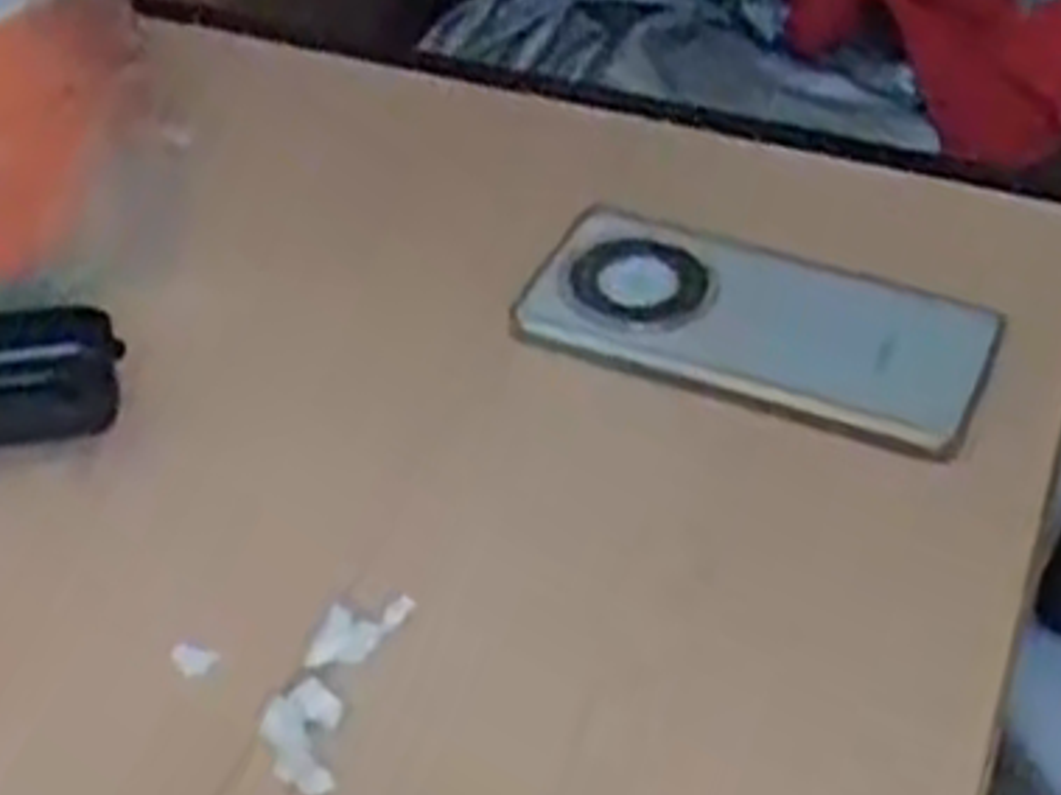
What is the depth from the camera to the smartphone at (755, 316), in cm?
65.3
